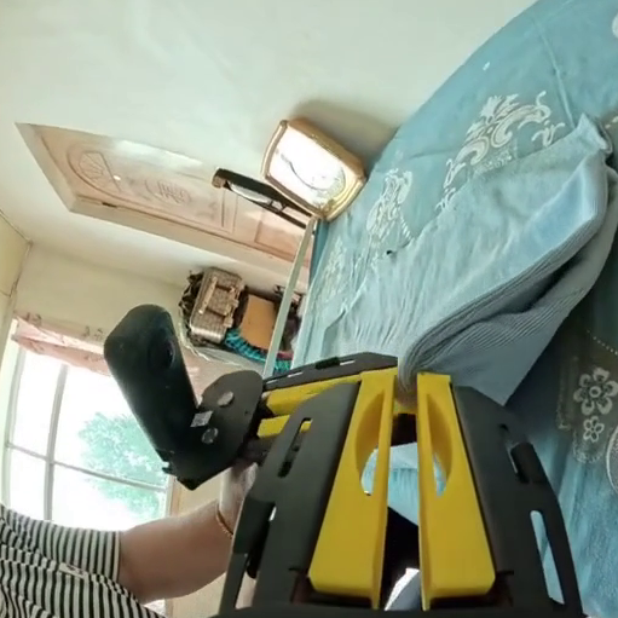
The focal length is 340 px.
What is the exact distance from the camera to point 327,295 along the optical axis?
128.0 centimetres

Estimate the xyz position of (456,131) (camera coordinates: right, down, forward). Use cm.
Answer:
(30.5, -42.3, 68.4)

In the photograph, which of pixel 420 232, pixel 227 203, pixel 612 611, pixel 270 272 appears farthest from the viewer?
pixel 270 272

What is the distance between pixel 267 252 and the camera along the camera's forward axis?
281.8 centimetres

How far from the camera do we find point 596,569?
0.13 meters

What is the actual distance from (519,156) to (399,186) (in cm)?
48.9

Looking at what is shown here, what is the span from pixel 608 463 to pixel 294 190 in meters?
1.57

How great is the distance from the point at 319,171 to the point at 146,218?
187.2 cm

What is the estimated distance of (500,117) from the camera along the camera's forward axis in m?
0.53

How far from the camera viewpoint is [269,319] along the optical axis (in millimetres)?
3276

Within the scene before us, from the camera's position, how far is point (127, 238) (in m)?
2.87

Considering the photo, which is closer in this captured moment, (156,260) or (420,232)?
(420,232)

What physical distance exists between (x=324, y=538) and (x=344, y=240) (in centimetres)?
129.8

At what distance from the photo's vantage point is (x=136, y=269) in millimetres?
3540

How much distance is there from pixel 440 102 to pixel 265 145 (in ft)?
2.78

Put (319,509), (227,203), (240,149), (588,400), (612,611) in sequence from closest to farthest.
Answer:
(319,509) → (612,611) → (588,400) → (240,149) → (227,203)

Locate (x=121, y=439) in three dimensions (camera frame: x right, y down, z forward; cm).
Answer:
(-224.1, 133.9, 350.1)

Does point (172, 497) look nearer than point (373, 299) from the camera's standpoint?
No

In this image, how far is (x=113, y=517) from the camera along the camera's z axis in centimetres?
329.7

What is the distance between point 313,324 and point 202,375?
2.69 m

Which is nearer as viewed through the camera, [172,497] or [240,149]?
[240,149]

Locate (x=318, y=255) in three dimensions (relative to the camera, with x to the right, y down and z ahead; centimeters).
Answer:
(4.0, -24.8, 160.0)

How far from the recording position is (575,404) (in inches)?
8.81
